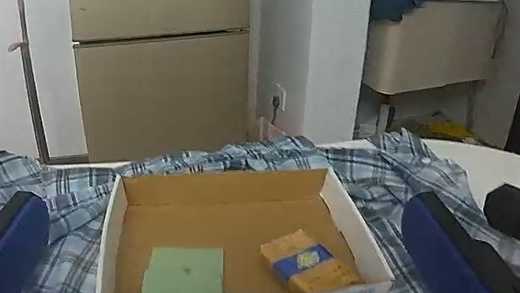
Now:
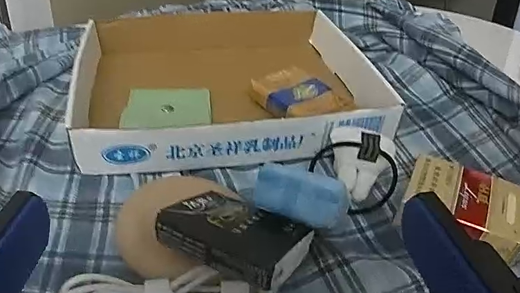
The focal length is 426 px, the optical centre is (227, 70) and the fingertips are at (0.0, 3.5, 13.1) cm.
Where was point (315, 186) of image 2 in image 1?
out of view
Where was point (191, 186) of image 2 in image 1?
out of view
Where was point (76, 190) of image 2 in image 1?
out of view
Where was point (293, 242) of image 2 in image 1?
out of view
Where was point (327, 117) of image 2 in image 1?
out of view
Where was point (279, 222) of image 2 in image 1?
out of view
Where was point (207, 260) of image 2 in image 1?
out of view
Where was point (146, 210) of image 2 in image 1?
out of view
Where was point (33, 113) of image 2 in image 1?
[66, 264]
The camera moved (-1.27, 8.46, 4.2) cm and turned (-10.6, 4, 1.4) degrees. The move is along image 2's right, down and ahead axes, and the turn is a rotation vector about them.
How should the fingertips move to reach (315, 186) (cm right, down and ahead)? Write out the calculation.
In image 1: out of view, so can't triangulate
Depth by eye ≈ 18.6 cm
Right of the camera ≈ 4.0 cm
Down from the camera ≈ 5.2 cm
From the fingertips = (right, down, depth) - fingertips = (4.0, 5.2, 18.6) - (0.0, 3.5, 13.1) = (4.0, 1.7, 5.5) cm
Would the fingertips close on that exact spot? no
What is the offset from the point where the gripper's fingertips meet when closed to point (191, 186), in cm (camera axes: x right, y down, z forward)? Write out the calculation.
In image 1: out of view, so can't triangulate
Depth by eye ≈ 25.6 cm
Right of the camera = (x - centre x) · depth / focal length = (191 - 227) · 25.6 / 426 = -2.2 cm
Down from the camera = (y - centre y) · depth / focal length = (186 - 70) · 25.6 / 426 = 7.0 cm
From the fingertips = (right, down, depth) - fingertips = (-2.2, 7.0, 25.6) - (0.0, 3.5, 13.1) = (-2.2, 3.5, 12.5) cm
Would the fingertips close on that exact spot? no
